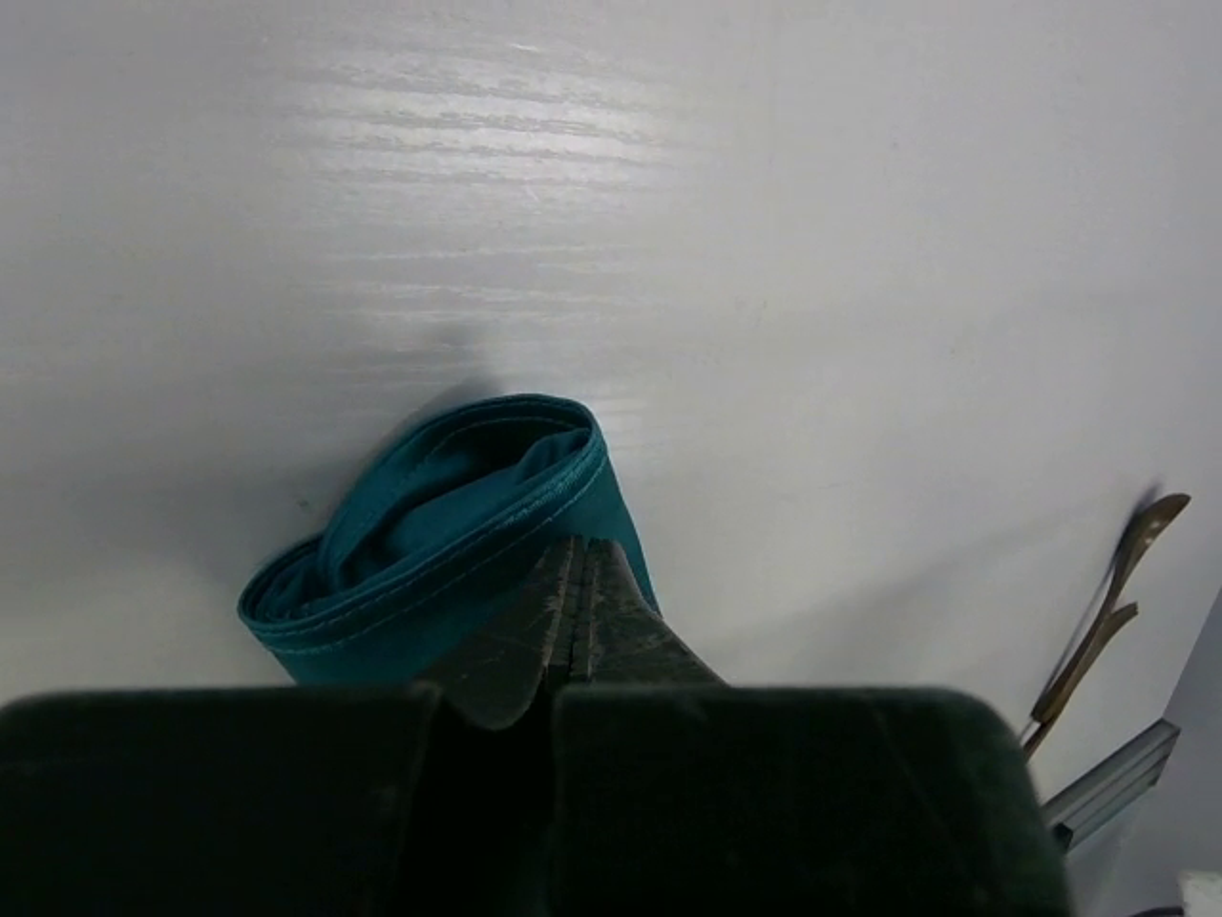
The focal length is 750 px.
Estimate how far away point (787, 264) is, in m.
0.207
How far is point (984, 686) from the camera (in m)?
0.404
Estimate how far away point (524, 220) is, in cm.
15.9
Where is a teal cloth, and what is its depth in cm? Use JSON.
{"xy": [440, 533], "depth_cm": 14.7}
